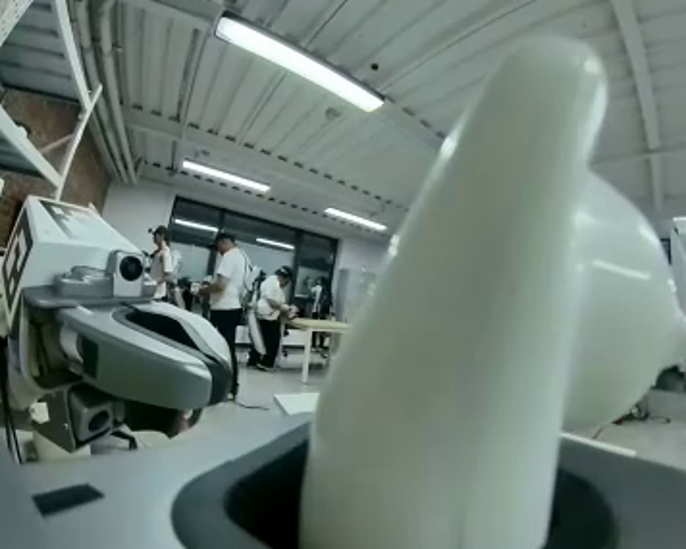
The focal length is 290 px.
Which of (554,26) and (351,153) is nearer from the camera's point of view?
(554,26)

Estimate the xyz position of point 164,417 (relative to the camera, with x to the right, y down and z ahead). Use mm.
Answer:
(-107, 83, 154)

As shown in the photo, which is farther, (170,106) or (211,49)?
(170,106)

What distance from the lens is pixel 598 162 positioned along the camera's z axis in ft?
7.032

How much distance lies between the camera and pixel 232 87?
7.950ft

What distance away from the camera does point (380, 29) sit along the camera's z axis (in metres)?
1.595

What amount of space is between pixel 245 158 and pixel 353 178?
1.455 meters

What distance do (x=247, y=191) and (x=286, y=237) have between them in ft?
2.921

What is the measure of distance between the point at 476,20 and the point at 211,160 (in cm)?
354.7

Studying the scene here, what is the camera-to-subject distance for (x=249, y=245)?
4.232 metres

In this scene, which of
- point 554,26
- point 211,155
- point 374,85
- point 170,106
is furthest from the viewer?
point 211,155

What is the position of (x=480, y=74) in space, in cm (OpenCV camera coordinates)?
(98.6, -152.7, 175.4)

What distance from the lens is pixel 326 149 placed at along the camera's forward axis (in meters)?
3.309

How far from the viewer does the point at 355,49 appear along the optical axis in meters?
1.809

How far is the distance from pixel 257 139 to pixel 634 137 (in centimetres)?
402.4

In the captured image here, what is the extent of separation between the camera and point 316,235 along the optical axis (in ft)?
14.560

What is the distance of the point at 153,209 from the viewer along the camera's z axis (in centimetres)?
409.0

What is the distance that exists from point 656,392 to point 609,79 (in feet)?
10.977

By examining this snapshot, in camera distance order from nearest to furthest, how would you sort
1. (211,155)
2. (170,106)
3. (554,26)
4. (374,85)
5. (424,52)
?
(554,26) → (424,52) → (374,85) → (170,106) → (211,155)

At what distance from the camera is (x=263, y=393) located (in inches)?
113.17

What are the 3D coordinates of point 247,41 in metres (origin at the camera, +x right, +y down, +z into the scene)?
(-0.600, -1.327, 1.405)

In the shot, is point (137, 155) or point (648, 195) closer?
point (648, 195)

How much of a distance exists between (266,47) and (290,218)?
9.399 feet
